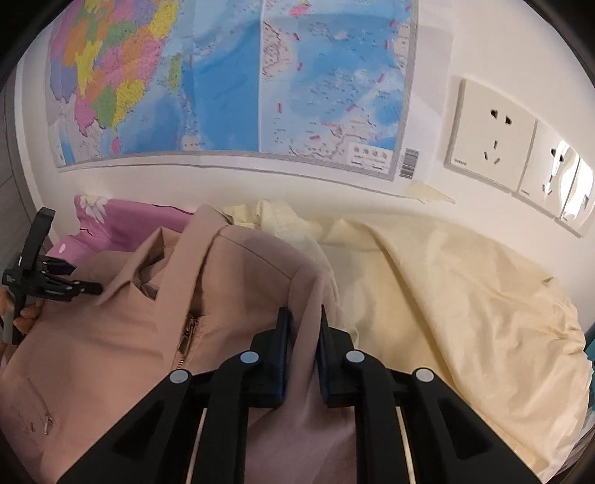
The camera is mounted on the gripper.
Measured in 3D, the distance from the wall map at <223, 82> to the cream sheet at <446, 290> is twenty-six centimetres.
Comparing how far the pink daisy-print cloth at <126, 223> and the cream sheet at <446, 290> are from the camera, the farther is the pink daisy-print cloth.
From the viewpoint of this photo, the wall map at <223, 82> is seventeen centimetres away.
The surface at <446, 233> is at a depth of fifteen centimetres.
